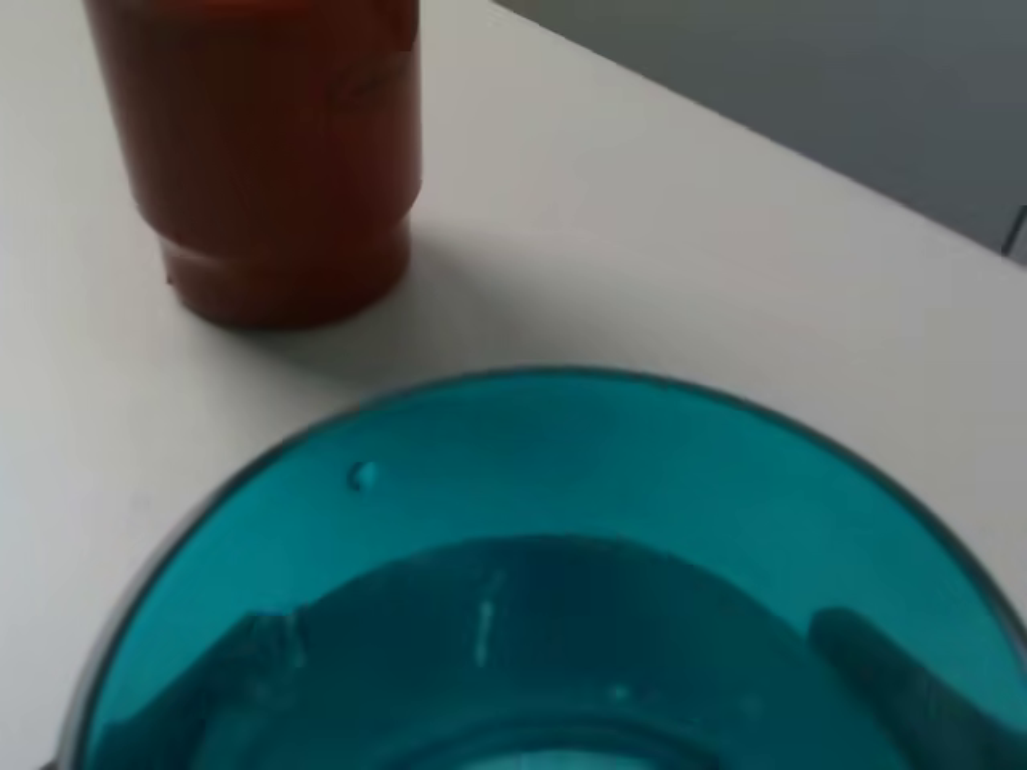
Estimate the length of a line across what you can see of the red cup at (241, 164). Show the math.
Actual size ≈ 7.2 cm
Edges: (125, 164), (421, 164)
Apparent size = 421 - 125 = 296 px
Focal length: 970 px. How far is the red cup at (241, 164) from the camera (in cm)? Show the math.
Distance from the camera = focal length · actual size / apparent size = 970 · 7.2 / 296 = 23.6 cm
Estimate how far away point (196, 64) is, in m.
0.206
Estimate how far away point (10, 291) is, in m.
0.272
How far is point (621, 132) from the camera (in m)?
0.349
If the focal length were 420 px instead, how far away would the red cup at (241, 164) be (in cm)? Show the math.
Distance from the camera = focal length · actual size / apparent size = 420 · 7.2 / 296 = 10.2 cm
